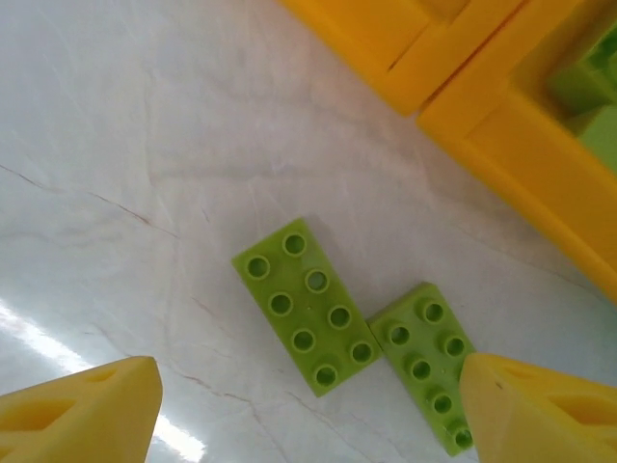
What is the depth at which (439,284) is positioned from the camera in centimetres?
15.9

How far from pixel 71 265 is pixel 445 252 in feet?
0.494

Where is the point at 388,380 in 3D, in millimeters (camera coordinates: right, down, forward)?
(35, 61, 157)

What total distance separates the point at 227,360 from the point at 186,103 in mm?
103

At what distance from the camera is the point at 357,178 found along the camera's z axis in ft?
0.513

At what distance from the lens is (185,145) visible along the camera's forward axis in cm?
15.0

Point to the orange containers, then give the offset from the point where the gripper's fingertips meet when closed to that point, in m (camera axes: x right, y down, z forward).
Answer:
(501,124), offset (0.061, -0.069, 0.026)

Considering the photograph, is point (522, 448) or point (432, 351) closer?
point (522, 448)

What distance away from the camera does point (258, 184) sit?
0.500ft

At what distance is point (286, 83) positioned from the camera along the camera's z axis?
154 millimetres

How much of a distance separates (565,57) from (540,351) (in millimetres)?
124

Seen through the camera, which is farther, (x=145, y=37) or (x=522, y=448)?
(x=145, y=37)

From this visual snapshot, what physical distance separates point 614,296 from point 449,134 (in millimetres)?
87

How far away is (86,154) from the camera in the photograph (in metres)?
0.146

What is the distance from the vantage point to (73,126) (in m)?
0.146

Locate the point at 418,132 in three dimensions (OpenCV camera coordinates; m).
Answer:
(0.048, -0.042, 0.159)

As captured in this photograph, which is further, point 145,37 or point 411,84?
point 145,37

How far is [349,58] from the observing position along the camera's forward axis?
13.0 cm
